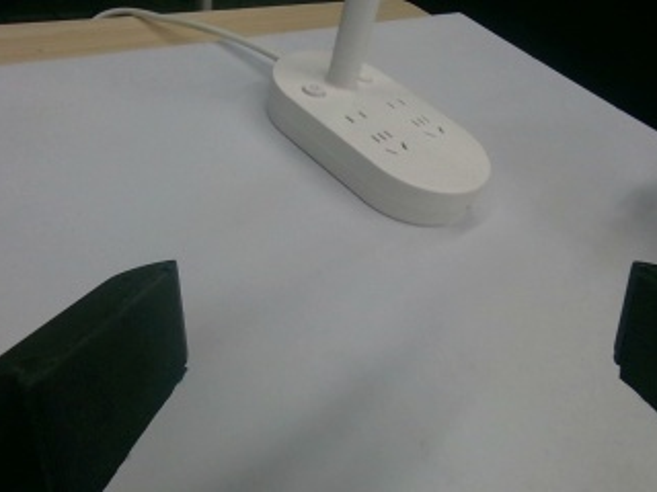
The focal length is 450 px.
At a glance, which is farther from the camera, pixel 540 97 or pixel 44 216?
pixel 540 97

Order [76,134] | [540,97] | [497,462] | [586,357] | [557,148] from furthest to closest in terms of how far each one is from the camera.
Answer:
[540,97], [557,148], [76,134], [586,357], [497,462]

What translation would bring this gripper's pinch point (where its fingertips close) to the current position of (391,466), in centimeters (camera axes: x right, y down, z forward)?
(0.9, 8.4, 7.1)

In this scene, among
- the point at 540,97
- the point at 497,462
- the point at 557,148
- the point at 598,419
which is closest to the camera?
the point at 497,462

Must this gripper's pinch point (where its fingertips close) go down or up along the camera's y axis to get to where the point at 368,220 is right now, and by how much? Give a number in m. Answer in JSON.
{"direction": "up", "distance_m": 0.024}

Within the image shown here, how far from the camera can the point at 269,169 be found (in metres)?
0.291

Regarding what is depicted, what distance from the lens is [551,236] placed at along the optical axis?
311 mm

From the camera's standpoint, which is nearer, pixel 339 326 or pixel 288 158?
pixel 339 326

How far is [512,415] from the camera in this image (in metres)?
0.210

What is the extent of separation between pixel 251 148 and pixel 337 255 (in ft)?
0.331

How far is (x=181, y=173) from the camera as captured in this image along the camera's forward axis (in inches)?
10.70

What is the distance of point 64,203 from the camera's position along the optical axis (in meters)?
0.238

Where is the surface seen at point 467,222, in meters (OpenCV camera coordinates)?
(0.095, -0.016, 0.300)

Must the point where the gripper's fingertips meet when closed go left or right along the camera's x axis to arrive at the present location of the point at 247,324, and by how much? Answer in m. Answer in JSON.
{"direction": "left", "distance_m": 0.055}

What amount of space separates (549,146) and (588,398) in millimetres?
258

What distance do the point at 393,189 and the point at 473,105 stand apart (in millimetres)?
209

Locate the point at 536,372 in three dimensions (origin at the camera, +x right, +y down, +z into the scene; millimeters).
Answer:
(111, 67, 230)

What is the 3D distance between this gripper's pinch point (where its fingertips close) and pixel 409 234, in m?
0.170

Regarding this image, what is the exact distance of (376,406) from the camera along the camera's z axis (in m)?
0.199

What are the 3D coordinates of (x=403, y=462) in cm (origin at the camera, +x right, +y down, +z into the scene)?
(3.2, 9.1, 18.5)

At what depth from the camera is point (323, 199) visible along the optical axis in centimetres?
28.2

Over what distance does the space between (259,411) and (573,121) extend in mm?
438

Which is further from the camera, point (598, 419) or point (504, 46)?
point (504, 46)

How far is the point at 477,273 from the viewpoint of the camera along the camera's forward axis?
10.60 inches

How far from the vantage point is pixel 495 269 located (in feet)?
0.905

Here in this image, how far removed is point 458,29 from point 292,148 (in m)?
0.369

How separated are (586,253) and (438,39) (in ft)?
1.069
